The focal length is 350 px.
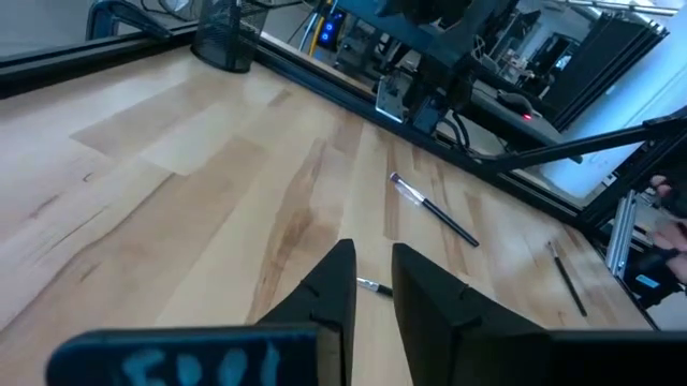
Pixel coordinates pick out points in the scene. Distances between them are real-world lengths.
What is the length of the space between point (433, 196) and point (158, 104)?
33.6cm

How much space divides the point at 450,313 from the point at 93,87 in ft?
1.213

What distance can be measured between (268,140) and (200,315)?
223mm

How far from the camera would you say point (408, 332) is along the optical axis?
86 millimetres

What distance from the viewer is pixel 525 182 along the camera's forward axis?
0.640 metres

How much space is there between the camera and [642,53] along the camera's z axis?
10.837ft

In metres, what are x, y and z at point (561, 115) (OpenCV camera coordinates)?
(2.285, -0.861, 3.658)

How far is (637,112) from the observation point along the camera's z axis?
3.287 meters

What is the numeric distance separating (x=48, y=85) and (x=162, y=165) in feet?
0.393

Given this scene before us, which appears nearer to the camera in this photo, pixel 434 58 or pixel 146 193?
pixel 146 193

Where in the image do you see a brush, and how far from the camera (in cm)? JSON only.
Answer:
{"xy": [432, 209], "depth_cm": 42.7}

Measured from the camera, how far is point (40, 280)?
0.174 meters

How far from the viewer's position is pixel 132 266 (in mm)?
202

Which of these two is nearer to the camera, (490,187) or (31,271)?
(31,271)

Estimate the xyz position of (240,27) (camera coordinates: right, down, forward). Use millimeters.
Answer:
(-137, -219, 448)

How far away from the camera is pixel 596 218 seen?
2.017ft

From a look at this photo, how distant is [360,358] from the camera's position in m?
0.224

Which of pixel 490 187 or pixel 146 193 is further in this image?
pixel 490 187
